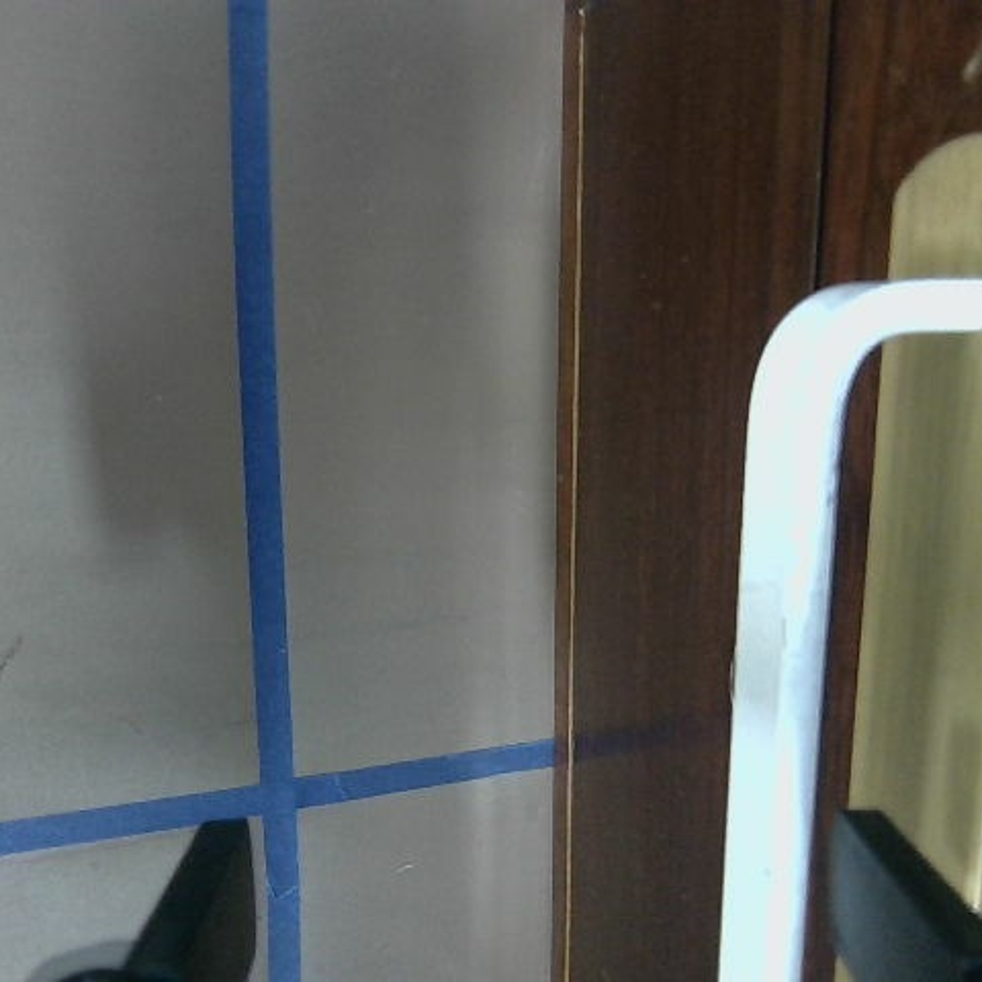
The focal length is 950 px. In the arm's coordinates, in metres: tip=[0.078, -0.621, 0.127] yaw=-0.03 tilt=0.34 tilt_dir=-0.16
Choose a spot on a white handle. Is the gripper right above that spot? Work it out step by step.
White handle: at (784, 616)
Going straight down, the gripper lands at: (361, 624)
Error right in the picture ≈ 0.028 m
Error up in the picture ≈ 0.043 m
Picture right, in the arm's axes = (cos(yaw), sin(yaw)) = (cos(-0.03), sin(-0.03)) = (1.000, -0.030)
Picture up, in the arm's axes = (-sin(yaw), cos(yaw)) = (0.030, 1.000)
Move = error right × picture right + error up × picture up = 0.028 × (1.000, -0.030) + 0.043 × (0.030, 1.000) = (0.029, 0.042) m
Target = tip + move = (0.078, -0.621) + (0.029, 0.042) = (0.107, -0.579) m
Distance to move = √(0.029² + 0.042²) = 0.051 m
Lined up (within 0.02 m)? 0.051 ≥ 0.02, so no
